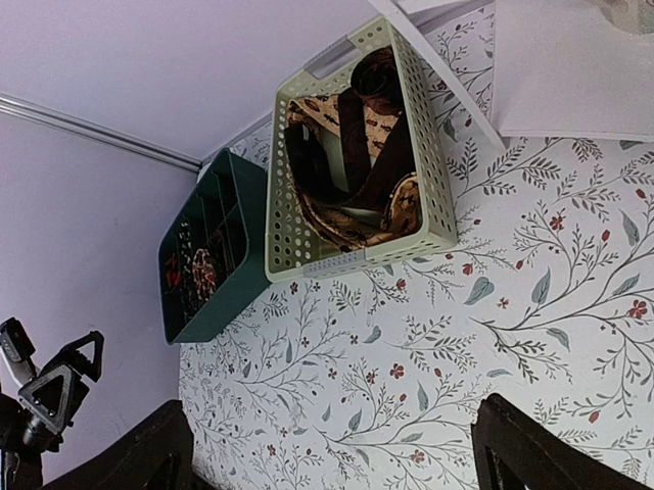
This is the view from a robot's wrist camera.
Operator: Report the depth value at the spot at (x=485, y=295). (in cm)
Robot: 29.9cm
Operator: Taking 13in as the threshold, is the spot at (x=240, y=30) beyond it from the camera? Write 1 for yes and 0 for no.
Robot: 1
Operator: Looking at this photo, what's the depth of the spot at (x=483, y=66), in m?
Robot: 0.339m
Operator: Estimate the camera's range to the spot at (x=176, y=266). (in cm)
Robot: 67.3cm
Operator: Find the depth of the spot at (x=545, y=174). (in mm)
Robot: 277mm
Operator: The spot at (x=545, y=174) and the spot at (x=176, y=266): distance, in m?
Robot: 0.660m
